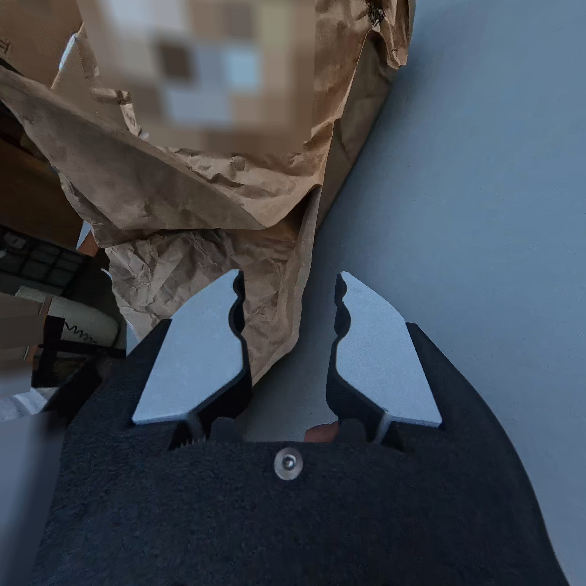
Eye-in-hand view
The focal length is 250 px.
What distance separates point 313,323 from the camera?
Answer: 218 mm
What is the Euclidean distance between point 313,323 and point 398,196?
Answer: 131 mm
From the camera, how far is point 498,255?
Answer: 150 mm
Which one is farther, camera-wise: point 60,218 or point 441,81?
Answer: point 60,218
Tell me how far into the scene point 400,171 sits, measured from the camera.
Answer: 216 mm
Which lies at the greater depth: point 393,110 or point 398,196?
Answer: point 393,110
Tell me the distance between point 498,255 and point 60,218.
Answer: 6987 mm
